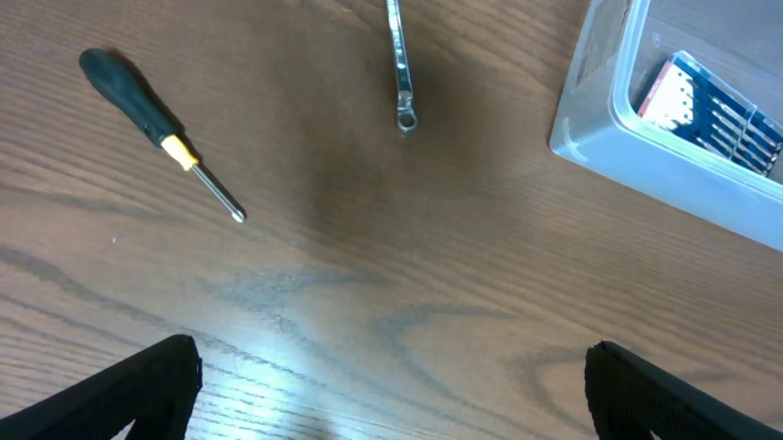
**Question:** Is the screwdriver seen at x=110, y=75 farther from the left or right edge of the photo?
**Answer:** Right

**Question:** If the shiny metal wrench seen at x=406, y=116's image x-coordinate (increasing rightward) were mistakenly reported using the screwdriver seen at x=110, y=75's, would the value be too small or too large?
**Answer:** Too small

